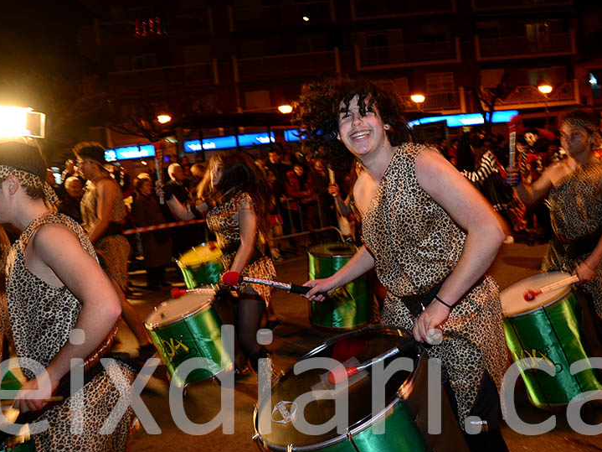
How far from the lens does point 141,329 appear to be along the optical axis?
18.5 feet

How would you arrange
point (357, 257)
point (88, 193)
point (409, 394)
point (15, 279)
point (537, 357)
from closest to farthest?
point (409, 394) → point (15, 279) → point (357, 257) → point (537, 357) → point (88, 193)

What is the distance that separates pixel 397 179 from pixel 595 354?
2054mm

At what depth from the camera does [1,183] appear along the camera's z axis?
224 cm

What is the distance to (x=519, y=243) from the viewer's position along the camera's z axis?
36.1ft

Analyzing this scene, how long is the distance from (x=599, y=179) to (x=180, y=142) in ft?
51.0

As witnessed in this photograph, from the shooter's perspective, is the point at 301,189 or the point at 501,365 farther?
the point at 301,189

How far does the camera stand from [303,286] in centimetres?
284

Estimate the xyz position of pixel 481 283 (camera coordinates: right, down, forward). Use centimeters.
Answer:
(76, 24, 229)

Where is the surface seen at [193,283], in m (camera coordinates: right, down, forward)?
(-1.04, 0.56, 5.41)

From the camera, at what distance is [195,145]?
28.8 meters

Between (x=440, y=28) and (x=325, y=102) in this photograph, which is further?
(x=440, y=28)

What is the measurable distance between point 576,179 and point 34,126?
25.4 ft

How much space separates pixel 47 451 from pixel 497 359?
5.86 feet

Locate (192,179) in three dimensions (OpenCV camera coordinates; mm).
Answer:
(-2463, -1063, 12675)

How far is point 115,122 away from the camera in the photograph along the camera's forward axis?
33.6 meters

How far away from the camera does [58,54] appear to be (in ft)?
108

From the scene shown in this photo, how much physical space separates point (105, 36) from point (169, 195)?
35453mm

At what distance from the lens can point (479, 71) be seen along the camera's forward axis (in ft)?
108

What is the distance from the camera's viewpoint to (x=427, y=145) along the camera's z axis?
222 centimetres

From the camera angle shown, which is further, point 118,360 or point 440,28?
point 440,28

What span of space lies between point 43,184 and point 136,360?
848mm

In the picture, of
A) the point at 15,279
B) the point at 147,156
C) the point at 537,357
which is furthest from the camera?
the point at 147,156
